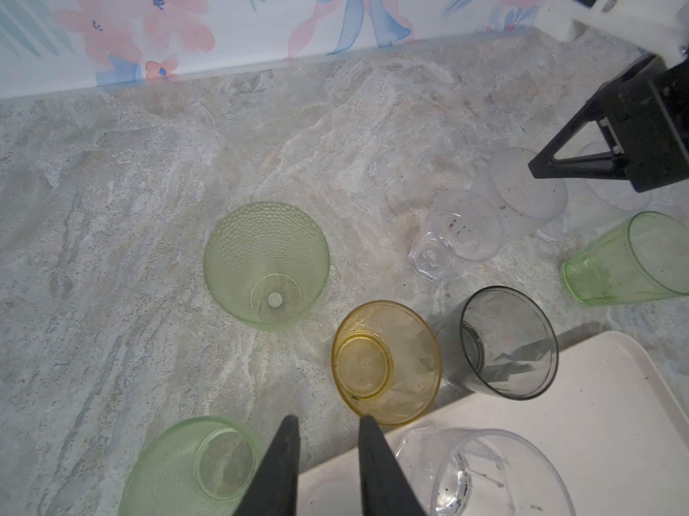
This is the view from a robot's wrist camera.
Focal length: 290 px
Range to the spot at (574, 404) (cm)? 27.9
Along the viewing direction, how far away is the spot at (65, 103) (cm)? 30.8
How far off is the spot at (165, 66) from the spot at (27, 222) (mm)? 225
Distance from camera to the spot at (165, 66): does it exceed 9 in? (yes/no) yes
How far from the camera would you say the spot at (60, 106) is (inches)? 12.0
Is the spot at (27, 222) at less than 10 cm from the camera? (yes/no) no
